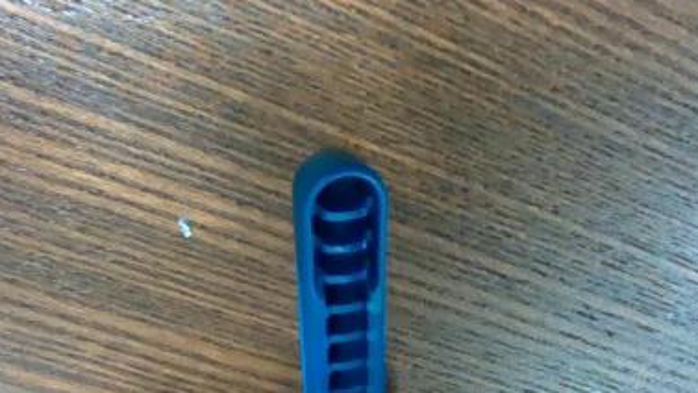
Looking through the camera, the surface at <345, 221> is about 7.7 centimetres away.
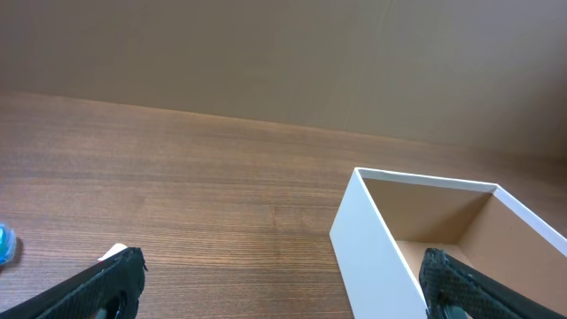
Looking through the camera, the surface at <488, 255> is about 33.6 centimetres away.
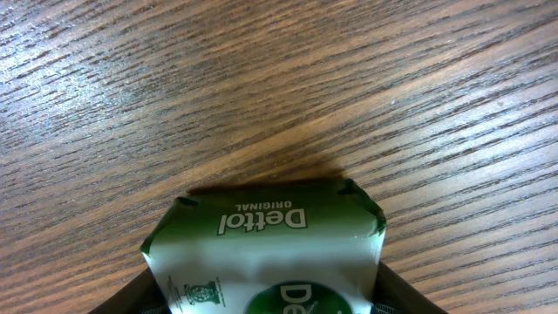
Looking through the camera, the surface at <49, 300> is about 10.9 centimetres away.
